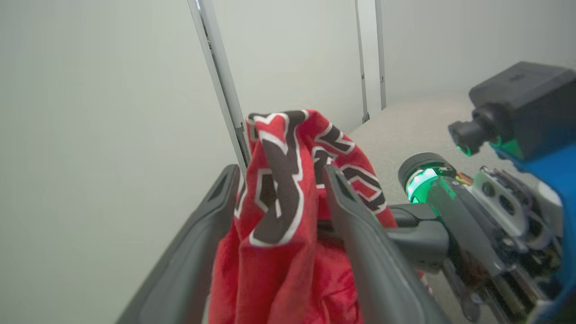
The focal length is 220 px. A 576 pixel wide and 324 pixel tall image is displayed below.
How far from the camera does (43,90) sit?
1.347 feet

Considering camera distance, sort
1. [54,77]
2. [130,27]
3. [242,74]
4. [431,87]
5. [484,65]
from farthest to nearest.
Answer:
[431,87] > [484,65] > [242,74] > [130,27] > [54,77]

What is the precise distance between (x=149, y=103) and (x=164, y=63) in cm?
11.5

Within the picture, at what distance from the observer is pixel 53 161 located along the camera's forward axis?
0.434 meters

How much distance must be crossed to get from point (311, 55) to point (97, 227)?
1019mm

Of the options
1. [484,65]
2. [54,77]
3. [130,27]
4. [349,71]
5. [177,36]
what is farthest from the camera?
[349,71]

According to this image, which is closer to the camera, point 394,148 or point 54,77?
point 54,77

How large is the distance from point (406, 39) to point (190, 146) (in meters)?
1.205

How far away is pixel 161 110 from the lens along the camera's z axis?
588 millimetres

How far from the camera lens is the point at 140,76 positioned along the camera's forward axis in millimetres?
541

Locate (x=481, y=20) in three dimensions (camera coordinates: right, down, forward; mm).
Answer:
(847, -594, 923)

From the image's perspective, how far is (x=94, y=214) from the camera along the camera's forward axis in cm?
49.7

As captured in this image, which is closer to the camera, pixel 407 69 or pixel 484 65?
pixel 484 65

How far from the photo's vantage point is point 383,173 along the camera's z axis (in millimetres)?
544

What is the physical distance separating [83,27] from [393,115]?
1054mm

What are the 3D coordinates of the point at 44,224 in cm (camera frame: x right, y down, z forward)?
(-51.0, 14.5, 43.0)

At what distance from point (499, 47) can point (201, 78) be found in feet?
4.089

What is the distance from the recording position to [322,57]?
3.690ft

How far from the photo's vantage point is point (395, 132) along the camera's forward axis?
2.585 ft

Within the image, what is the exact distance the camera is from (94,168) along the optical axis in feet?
1.610

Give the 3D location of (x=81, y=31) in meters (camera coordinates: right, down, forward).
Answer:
(-0.440, -0.264, 0.443)

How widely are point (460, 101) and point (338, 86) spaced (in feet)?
1.964

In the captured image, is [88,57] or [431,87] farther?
[431,87]
